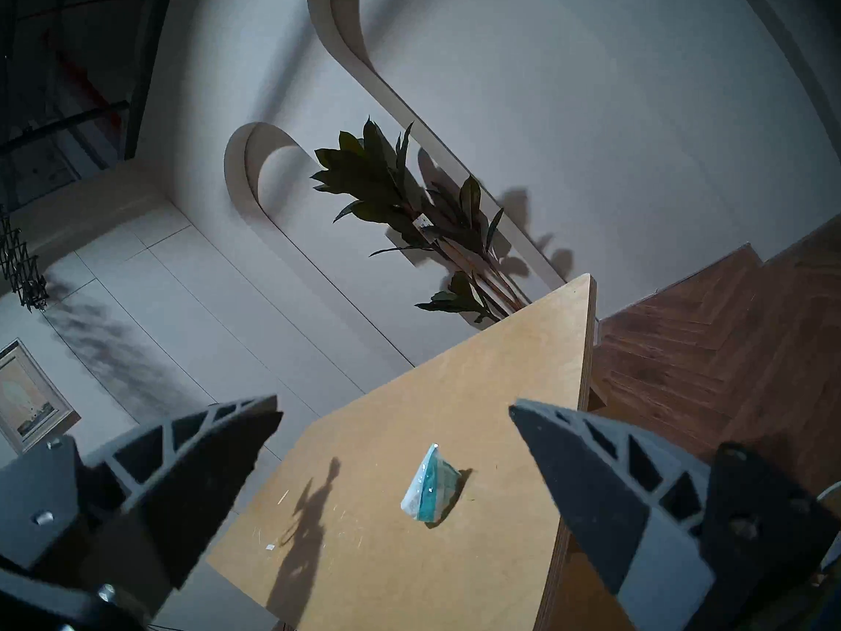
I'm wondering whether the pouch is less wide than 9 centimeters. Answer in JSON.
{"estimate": true}

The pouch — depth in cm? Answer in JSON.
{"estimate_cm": 39.3}

